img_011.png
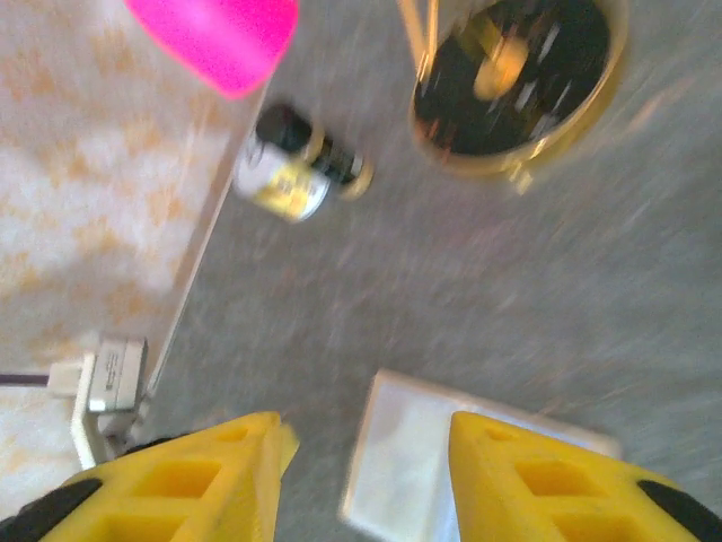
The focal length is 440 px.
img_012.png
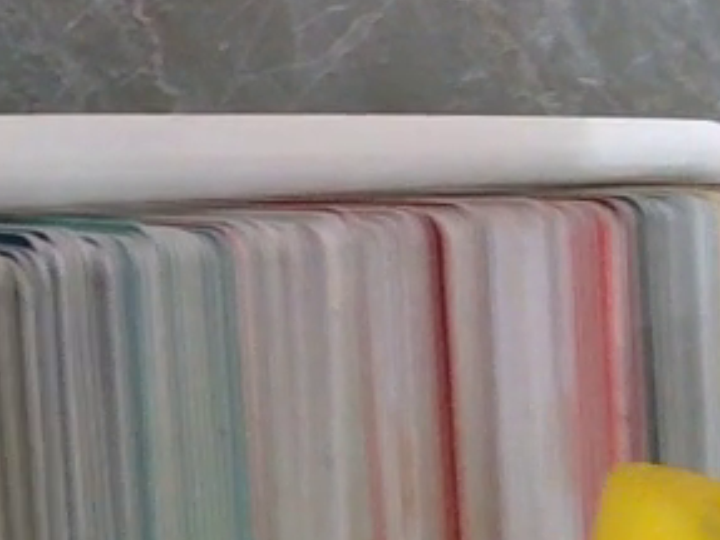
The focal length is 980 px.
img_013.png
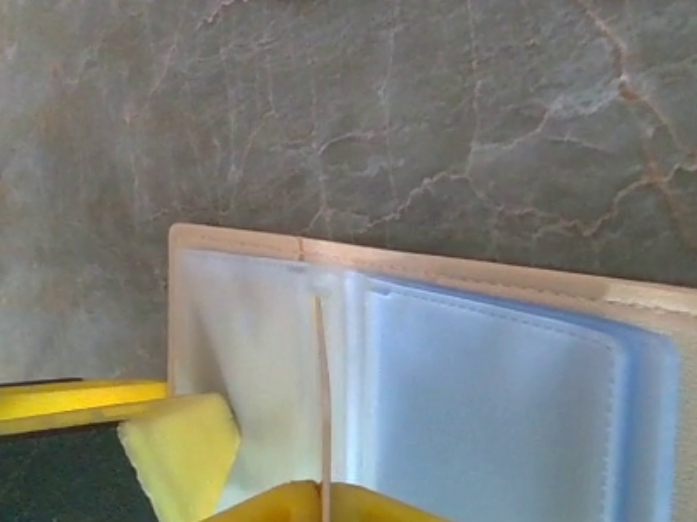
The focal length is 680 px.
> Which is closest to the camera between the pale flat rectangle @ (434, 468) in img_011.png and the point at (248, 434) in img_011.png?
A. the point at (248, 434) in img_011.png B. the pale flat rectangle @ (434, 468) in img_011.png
A. the point at (248, 434) in img_011.png
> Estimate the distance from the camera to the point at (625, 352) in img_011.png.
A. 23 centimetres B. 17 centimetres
A. 23 centimetres
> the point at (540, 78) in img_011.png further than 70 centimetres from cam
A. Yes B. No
B. No
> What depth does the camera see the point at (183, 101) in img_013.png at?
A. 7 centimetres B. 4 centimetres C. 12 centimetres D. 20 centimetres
D. 20 centimetres
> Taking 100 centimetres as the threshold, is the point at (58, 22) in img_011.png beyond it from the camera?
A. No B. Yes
A. No
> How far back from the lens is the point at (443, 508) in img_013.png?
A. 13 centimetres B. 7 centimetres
A. 13 centimetres
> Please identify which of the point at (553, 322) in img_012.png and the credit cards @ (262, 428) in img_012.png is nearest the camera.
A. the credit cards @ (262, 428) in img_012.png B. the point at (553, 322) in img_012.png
A. the credit cards @ (262, 428) in img_012.png
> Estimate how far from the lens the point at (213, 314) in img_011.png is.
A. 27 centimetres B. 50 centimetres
B. 50 centimetres
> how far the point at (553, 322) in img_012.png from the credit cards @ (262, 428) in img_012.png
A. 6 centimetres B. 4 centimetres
B. 4 centimetres
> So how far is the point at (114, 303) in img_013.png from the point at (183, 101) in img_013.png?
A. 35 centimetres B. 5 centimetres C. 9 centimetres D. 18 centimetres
C. 9 centimetres
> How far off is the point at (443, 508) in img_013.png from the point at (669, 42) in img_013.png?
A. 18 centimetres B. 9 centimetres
B. 9 centimetres
